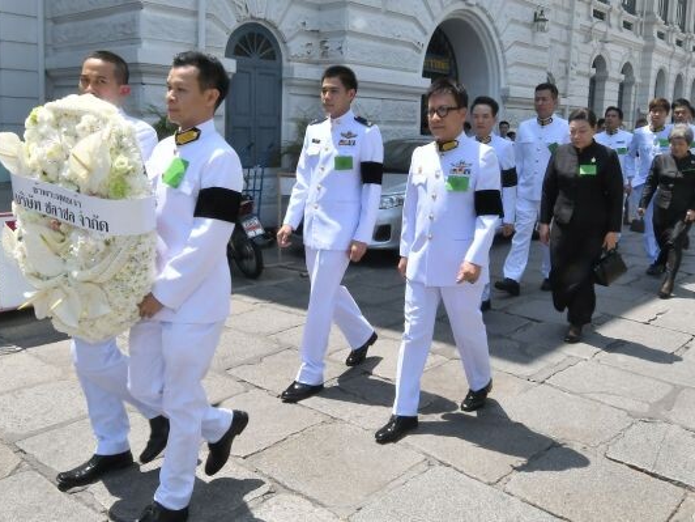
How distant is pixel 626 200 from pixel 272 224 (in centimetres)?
582

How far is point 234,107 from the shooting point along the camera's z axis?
34.3ft

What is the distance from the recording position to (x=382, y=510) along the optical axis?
3.11m

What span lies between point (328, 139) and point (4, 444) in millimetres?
2465

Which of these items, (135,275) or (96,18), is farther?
(96,18)

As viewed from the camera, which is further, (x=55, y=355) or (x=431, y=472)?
(x=55, y=355)

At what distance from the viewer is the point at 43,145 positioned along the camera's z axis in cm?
276

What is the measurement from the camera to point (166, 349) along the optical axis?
282 centimetres

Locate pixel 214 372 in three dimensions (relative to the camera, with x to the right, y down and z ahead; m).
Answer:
(-0.88, 0.73, 4.79)

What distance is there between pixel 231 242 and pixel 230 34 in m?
3.77

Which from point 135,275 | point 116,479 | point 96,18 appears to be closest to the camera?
point 135,275

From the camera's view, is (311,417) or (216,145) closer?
(216,145)

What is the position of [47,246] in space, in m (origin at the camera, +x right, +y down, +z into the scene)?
(-1.16, -0.06, 2.81)

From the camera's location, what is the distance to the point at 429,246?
12.8 feet

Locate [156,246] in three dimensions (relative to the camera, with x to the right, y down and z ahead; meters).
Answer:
(-0.75, -0.06, 2.85)

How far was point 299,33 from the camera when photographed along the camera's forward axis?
1105cm

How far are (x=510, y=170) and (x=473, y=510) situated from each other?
148 inches

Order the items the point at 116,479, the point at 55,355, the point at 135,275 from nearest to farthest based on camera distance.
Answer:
the point at 135,275 → the point at 116,479 → the point at 55,355

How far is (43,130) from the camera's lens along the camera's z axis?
277cm

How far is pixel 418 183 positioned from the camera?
4027mm

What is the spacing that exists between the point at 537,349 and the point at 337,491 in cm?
267

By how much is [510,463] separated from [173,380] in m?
1.74

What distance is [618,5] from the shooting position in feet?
68.6
